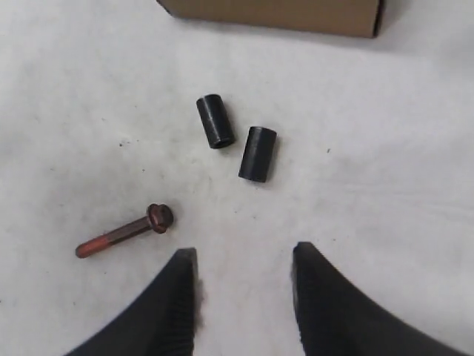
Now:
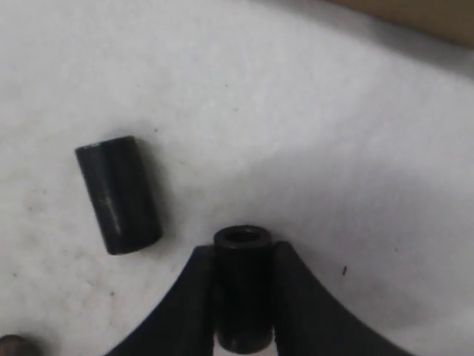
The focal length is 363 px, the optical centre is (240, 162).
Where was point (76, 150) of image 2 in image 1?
[197, 101]
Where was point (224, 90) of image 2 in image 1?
[261, 74]
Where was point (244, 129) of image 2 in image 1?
[271, 90]
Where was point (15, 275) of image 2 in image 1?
[163, 175]
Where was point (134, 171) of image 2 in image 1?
[221, 106]
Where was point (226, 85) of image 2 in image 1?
[261, 71]
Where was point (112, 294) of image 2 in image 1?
[209, 179]
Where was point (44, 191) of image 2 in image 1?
[180, 130]
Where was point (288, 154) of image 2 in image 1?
[293, 99]
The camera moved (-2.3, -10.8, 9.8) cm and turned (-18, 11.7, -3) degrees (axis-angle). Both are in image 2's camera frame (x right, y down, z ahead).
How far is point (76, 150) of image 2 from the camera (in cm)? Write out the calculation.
Match in image 1: (197, 101)
Lens distortion: small
Corrected for the turn = (197, 101) rotated by (18, -11.7, 3) degrees = (116, -39)
Parallax in y = -39 − 150 = -189 px
Pixels from centre = -39 − 162 = -201 px
Depth = (focal length × move down − pixels from centre × move ahead) ÷ parallax = (363 × (-10.8) − (-201) × 9.8) ÷ (-189) = (-3920.4 − (-1969.8)) ÷ (-189) = -1950.6 ÷ (-189) = 10.3 cm
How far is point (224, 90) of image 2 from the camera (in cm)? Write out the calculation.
Match in image 1: (261, 74)
Lens distortion: small
Corrected for the turn = (261, 74) rotated by (18, -11.7, 3) degrees = (192, -64)
Parallax in y = -64 − 90 = -154 px
Pixels from centre = -64 − 162 = -226 px
Depth = (focal length × move down − pixels from centre × move ahead) ÷ parallax = (363 × (-10.8) − (-226) × 9.8) ÷ (-154) = (-3920.4 − (-2214.8)) ÷ (-154) = -1705.6 ÷ (-154) = 11.1 cm
